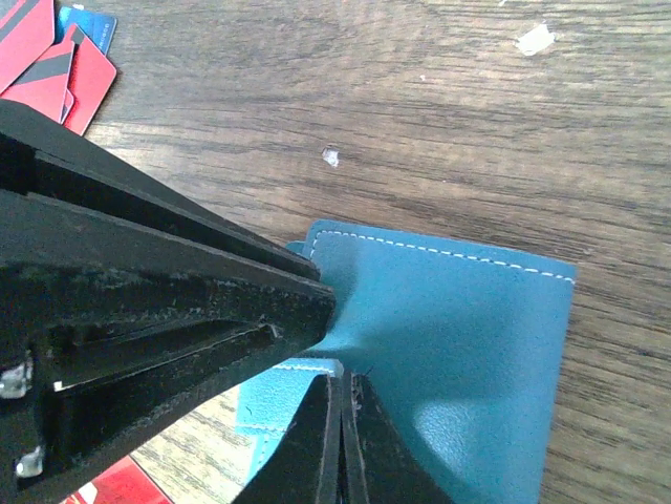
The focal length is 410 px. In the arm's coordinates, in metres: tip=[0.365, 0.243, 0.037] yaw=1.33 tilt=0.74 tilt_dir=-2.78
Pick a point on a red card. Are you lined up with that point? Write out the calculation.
Red card: at (26, 26)
Where the gripper would land if it went straight down: (378, 384)
Offset right in the image ~ -0.209 m
Offset up in the image ~ 0.180 m
Image right, in the arm's axes = (cos(yaw), sin(yaw)) = (cos(1.33), sin(1.33)) = (0.238, 0.971)
Image up, in the arm's axes = (-sin(yaw), cos(yaw)) = (-0.971, 0.238)
Move = offset right * image right + offset up * image up = -0.209 * (0.238, 0.971) + 0.180 * (-0.971, 0.238) = (-0.225, -0.160) m
Target = tip + move = (0.365, 0.243) + (-0.225, -0.160) = (0.140, 0.083) m
Distance to move = sqrt((-0.225)**2 + (-0.160)**2) = 0.276 m
Lined up (within 0.02 m)? 0.276 >= 0.02, so no
